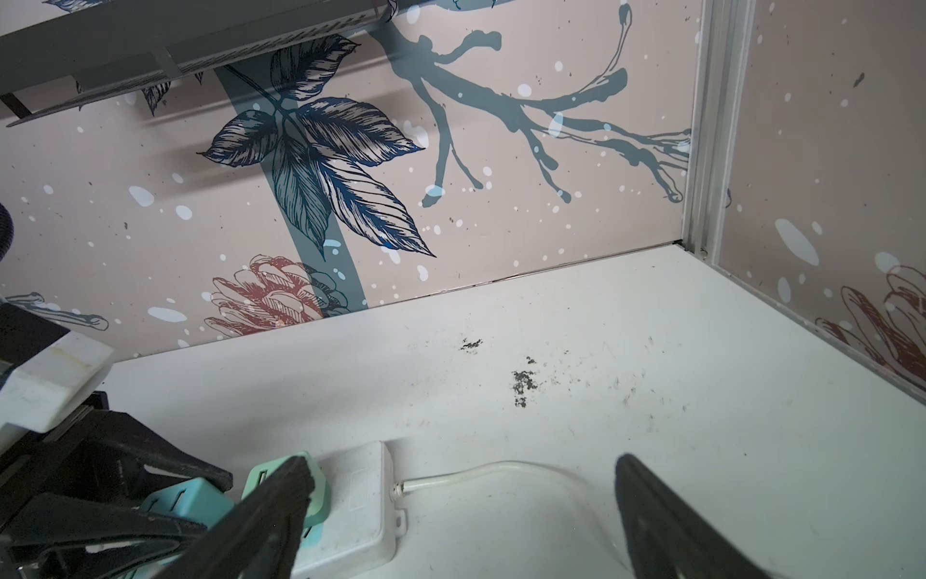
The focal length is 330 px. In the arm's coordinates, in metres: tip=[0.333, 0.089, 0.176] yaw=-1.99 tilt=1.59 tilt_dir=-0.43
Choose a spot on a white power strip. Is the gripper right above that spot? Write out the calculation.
White power strip: pixel (345, 545)
Spot straight below the gripper: below the image
Gap right in the image ~ -0.104 m
Gap up in the image ~ 0.061 m
Image right, in the arm's axes = (cos(yaw), sin(yaw)) = (cos(-1.99), sin(-1.99)) = (-0.407, -0.913)
Image up, in the arm's axes = (-sin(yaw), cos(yaw)) = (0.913, -0.407)
Move = gap right * image right + gap up * image up = -0.104 * (-0.407, -0.913) + 0.061 * (0.913, -0.407) = (0.098, 0.070) m
New position = tip + move = (0.333, 0.089) + (0.098, 0.070) = (0.431, 0.159) m
Distance to move = sqrt(0.098**2 + 0.070**2) = 0.120 m
Lined up (within 0.02 m)? 0.120 >= 0.02, so no
